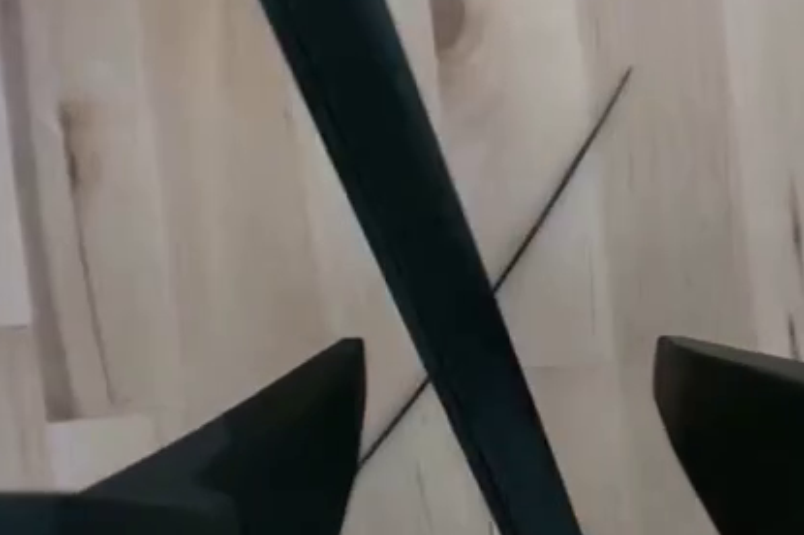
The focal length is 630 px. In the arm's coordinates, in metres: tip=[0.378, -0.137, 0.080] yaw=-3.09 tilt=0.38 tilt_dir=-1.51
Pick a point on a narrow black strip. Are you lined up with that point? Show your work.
Narrow black strip: at (605, 115)
Spot straight below the gripper: (485, 320)
Offset right in the picture ~ 0.036 m
Offset up in the picture ~ 0.062 m
Picture right, in the arm's axes = (cos(yaw), sin(yaw)) = (cos(-3.09), sin(-3.09)) = (-0.999, -0.052)
Picture up, in the arm's axes = (-sin(yaw), cos(yaw)) = (0.052, -0.999)
Move = offset right * picture right + offset up * picture up = 0.036 * (-0.999, -0.052) + 0.062 * (0.052, -0.999) = (-0.033, -0.064) m
New position = tip + move = (0.378, -0.137) + (-0.033, -0.064) = (0.345, -0.201) m
Distance to move = sqrt((-0.033)**2 + (-0.064)**2) = 0.072 m
Lined up (within 0.02 m)? 0.072 >= 0.02, so no
